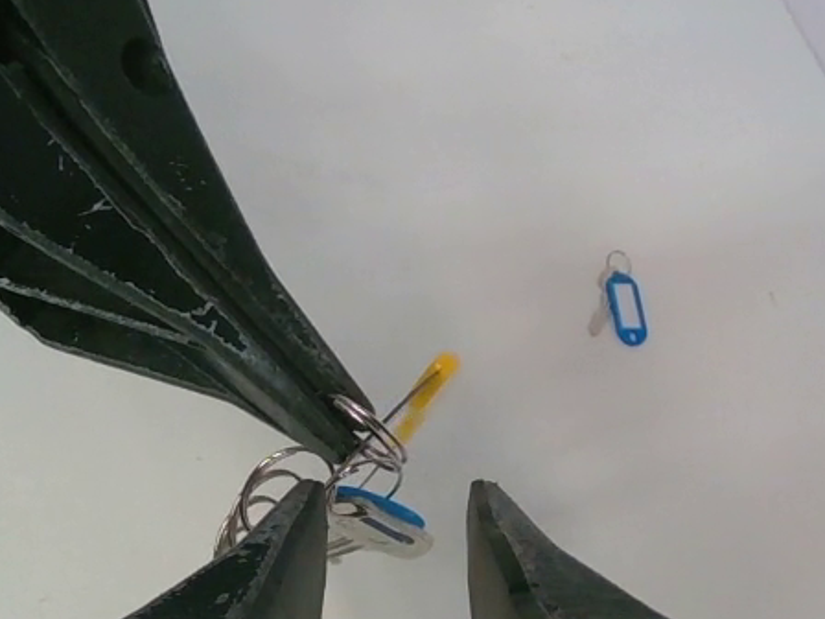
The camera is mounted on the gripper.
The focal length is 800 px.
[INFO] the blue key tag located at (372,524) depth along approach from the jaw tips: 0.007 m.
[INFO] the blue key tag located at (372,524) L-R distance from jaws: Left by 0.005 m.
